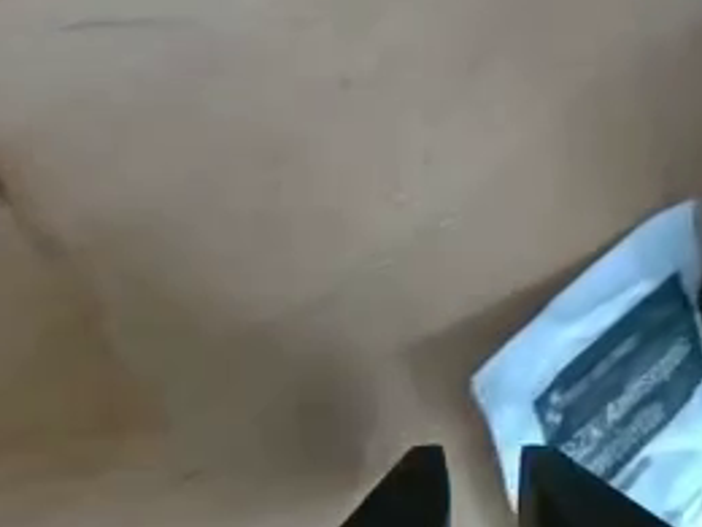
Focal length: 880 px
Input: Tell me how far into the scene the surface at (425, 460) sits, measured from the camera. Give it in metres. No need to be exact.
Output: 0.10
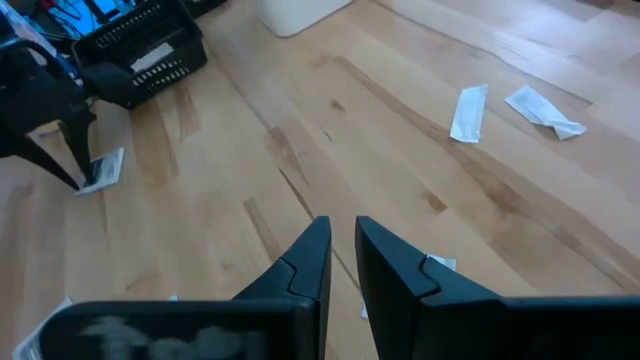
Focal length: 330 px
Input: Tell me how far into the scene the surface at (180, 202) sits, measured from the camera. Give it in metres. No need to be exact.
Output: 0.31
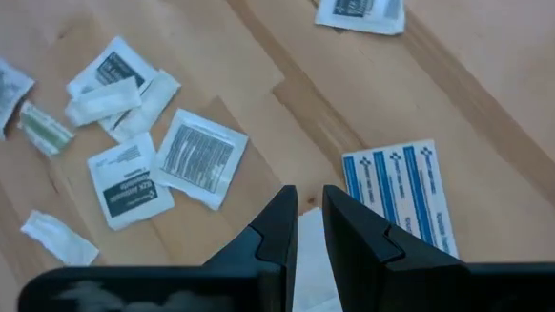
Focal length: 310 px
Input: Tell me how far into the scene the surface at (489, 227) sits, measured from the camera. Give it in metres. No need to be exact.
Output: 0.17
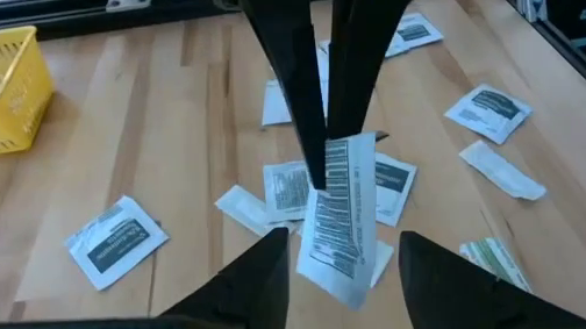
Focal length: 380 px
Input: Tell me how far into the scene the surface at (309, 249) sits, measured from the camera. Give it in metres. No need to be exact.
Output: 0.13
